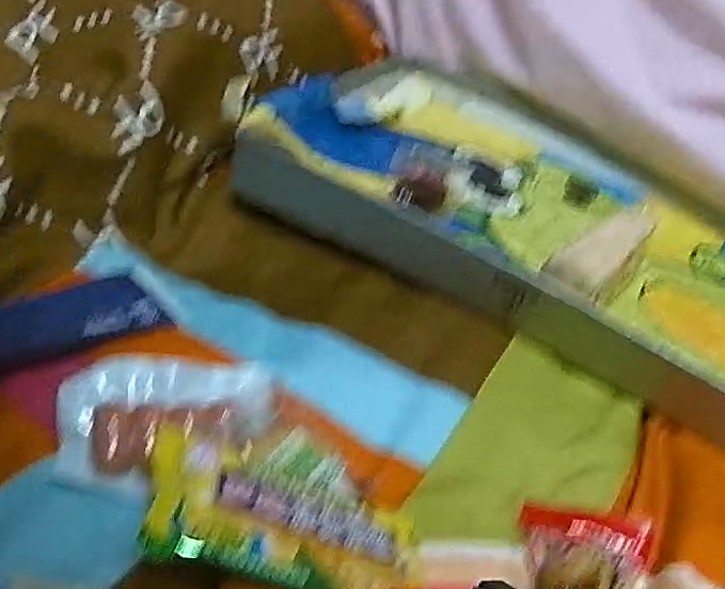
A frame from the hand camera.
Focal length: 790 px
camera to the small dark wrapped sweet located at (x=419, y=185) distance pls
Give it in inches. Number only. 18.5
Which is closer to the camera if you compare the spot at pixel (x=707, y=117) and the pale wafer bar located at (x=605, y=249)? pale wafer bar located at (x=605, y=249)
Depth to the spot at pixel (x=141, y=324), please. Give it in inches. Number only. 13.5
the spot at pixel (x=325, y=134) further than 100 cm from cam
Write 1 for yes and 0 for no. 0
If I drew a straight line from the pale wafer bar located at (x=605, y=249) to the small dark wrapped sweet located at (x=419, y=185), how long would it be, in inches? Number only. 4.8
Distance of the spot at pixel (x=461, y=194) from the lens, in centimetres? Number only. 49.2
